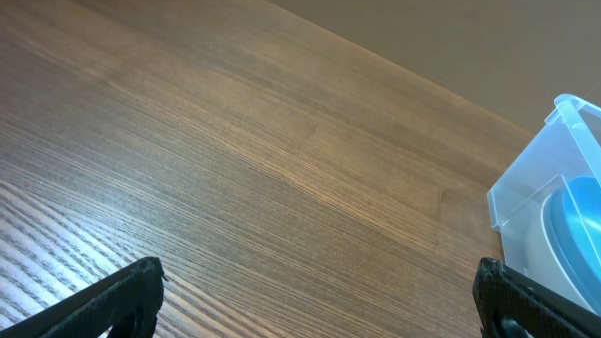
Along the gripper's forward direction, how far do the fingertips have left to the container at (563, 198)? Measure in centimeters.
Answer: Projected onto the approach axis, the distance from the fingertips to the container at (563, 198) comes to 16.0 cm.
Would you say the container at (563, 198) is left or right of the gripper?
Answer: The lateral correction needed for the container at (563, 198) is to the right.
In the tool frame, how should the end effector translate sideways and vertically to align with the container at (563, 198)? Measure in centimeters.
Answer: To line the gripper up with the container at (563, 198) in its own frame, it should move 20.6 cm to the right and 7.8 cm down.
